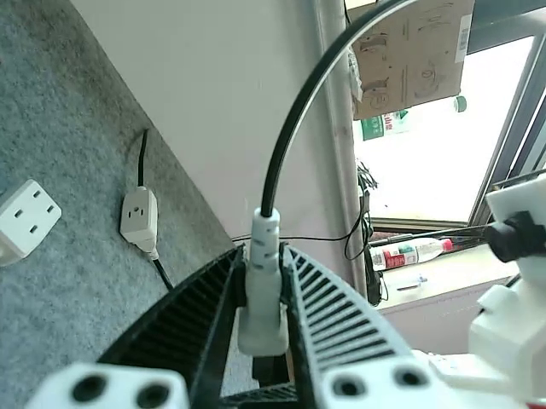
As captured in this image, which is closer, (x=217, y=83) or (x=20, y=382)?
(x=20, y=382)

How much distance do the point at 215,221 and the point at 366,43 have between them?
0.367 m

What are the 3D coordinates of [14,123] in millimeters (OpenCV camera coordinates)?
(-174, -54, 259)

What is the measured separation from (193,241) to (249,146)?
0.536 feet

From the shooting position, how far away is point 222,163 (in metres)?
0.590

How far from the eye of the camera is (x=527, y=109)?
4.794 ft

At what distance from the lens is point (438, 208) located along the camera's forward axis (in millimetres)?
1894

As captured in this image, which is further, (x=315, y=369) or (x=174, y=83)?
(x=174, y=83)

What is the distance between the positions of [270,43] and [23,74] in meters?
0.274

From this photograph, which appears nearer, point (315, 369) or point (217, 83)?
point (315, 369)

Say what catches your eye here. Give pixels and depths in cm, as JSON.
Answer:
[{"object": "white two-prong plug", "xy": [260, 316], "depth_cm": 12.5}]

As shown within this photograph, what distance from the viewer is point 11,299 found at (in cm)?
21.7

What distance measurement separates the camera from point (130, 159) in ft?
1.367

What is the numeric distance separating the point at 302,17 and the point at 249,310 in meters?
0.412

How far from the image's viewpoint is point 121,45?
43.0cm

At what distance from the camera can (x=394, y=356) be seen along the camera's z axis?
0.080 metres

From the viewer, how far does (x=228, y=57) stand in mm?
467

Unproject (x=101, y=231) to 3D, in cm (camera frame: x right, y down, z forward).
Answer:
(-14.4, 2.2, 32.4)
